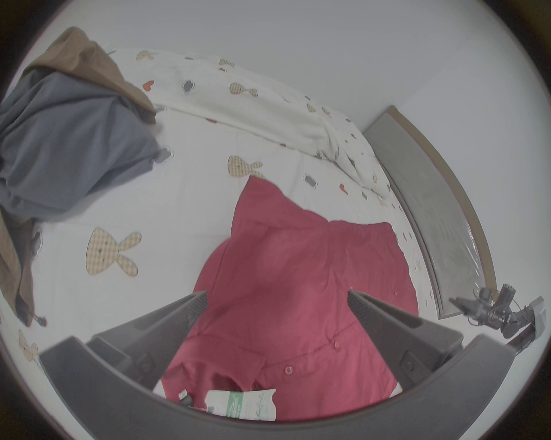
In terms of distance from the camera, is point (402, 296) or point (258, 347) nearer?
point (258, 347)

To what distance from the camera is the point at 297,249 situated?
0.631ft

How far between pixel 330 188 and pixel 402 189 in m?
0.818

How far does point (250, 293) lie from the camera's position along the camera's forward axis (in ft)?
0.544

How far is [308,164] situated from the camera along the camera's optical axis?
0.418 meters

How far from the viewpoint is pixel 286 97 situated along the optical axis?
526 mm

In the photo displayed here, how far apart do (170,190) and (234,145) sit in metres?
0.183

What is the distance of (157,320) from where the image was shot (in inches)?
1.85

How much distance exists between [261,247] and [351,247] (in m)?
0.231

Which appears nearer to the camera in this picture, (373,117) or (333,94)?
(333,94)

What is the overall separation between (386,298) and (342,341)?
0.204 meters

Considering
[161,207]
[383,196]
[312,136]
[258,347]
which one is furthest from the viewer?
[383,196]

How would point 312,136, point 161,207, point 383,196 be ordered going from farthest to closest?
point 383,196
point 312,136
point 161,207

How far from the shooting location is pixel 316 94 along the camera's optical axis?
2.265 feet

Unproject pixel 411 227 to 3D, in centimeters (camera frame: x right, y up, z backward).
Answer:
(85.5, -4.0, -73.7)

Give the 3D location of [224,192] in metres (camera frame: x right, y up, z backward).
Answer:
(-0.086, 0.047, -0.239)

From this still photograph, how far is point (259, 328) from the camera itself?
0.538 ft

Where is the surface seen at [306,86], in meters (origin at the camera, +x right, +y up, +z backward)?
(0.173, 0.746, -0.644)

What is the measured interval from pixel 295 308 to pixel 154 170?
12.08 inches

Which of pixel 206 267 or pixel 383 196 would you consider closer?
pixel 206 267

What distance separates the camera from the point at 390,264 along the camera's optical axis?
15.08 inches

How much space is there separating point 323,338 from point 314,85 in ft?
3.468

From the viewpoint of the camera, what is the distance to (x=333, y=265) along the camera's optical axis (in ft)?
0.829
